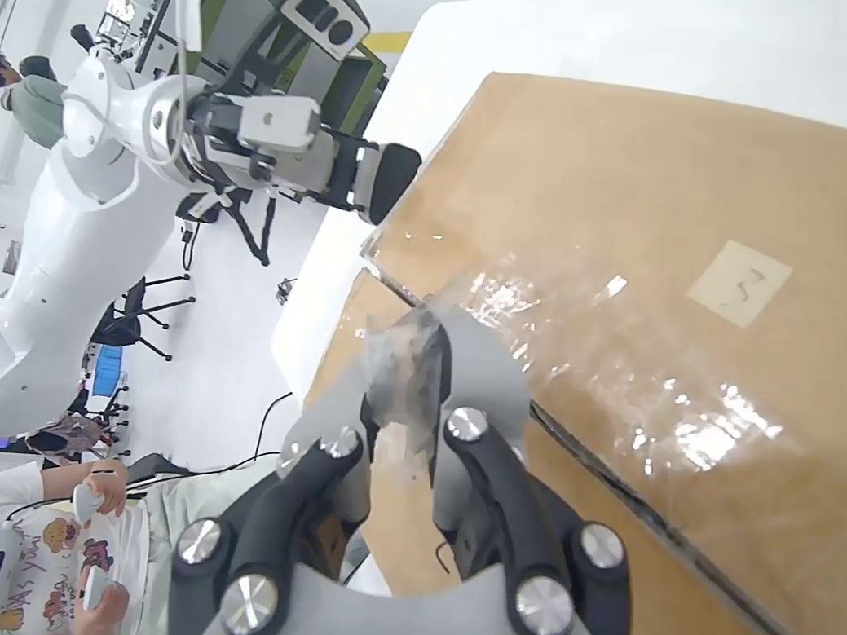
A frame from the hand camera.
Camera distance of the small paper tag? 10.7 centimeters.
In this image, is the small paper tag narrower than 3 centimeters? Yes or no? Yes.
